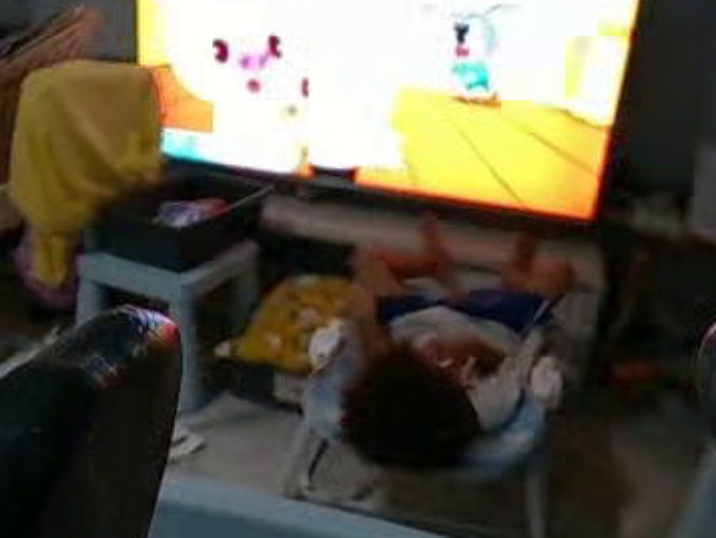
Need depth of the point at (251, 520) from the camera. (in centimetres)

45.1 centimetres

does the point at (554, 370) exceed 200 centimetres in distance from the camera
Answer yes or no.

no

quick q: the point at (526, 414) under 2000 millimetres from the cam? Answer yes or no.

yes

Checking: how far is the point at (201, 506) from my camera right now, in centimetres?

45.6 centimetres

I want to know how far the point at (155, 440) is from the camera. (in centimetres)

9.5 centimetres

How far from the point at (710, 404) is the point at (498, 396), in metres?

1.152 metres

